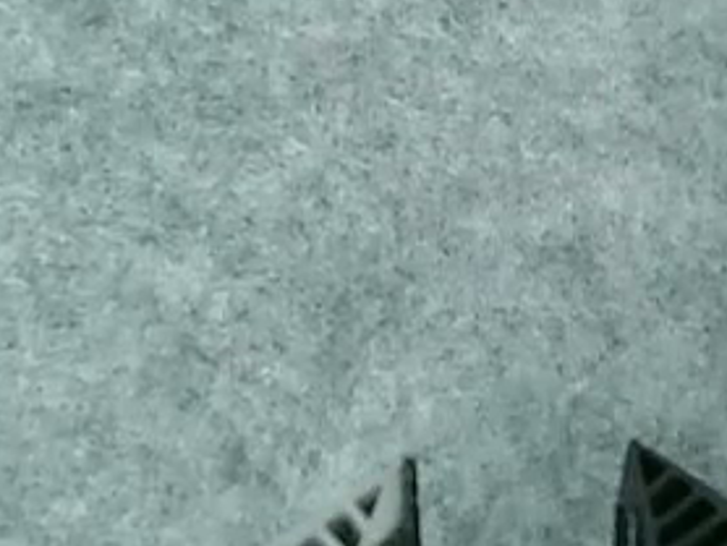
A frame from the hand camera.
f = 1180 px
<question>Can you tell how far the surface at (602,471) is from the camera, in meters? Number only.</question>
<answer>0.186</answer>
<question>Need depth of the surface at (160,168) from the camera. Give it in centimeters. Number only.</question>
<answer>19.4</answer>
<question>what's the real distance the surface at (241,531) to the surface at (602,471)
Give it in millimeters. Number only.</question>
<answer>57</answer>
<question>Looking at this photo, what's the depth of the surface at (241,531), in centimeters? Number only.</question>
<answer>18.1</answer>
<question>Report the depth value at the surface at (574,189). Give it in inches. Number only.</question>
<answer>7.8</answer>
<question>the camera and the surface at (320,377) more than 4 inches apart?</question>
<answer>Yes.</answer>
